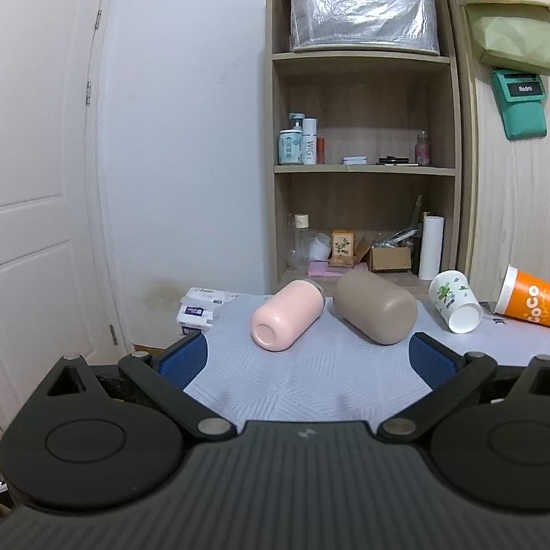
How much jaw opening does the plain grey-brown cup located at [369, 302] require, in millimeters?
Best guess: 72 mm.
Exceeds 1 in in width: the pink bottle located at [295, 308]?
yes
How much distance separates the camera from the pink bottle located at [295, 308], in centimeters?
Estimated at 39.4 cm.
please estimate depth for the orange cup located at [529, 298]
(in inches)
Maybe 15.3 in.
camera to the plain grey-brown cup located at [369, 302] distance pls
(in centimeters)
Depth: 38.7 cm.
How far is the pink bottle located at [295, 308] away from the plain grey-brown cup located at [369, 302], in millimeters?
94 mm
